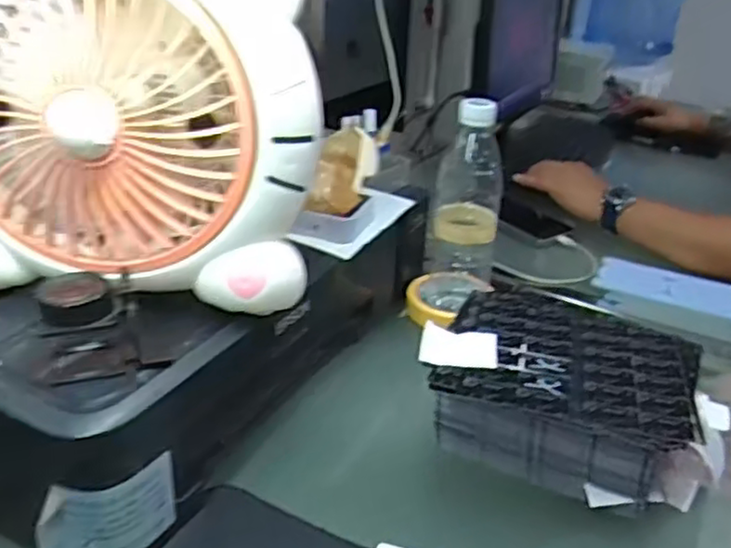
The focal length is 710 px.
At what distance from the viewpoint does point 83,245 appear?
46.9 cm

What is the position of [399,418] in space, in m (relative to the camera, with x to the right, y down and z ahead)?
(0.036, 0.149, 0.728)

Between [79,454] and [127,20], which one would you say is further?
[127,20]

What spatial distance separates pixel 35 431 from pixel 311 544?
186 millimetres

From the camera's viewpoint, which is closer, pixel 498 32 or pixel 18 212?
pixel 18 212

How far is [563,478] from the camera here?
52.1 centimetres

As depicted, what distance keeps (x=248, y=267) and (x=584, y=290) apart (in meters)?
0.462

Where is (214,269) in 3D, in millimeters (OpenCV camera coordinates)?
(-98, -3, 469)

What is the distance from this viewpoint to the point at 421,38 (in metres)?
1.745

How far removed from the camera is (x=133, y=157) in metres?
0.435

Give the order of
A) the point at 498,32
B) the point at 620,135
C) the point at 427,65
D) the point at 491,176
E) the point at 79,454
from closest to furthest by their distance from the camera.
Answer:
the point at 79,454
the point at 491,176
the point at 498,32
the point at 620,135
the point at 427,65

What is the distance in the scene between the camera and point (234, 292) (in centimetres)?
46.9

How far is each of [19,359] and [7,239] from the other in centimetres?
8.4

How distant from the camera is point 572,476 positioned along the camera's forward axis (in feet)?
1.689

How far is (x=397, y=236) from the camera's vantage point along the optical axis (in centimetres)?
69.7

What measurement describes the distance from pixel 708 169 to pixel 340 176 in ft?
2.911

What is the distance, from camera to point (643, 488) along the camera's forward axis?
0.498 meters

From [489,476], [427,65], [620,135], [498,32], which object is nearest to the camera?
[489,476]

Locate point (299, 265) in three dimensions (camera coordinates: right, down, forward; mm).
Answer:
(-44, -6, 483)

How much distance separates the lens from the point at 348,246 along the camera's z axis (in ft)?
1.966

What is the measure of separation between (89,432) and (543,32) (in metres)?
1.099

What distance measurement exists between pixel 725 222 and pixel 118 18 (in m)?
0.879

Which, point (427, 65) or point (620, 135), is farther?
point (427, 65)
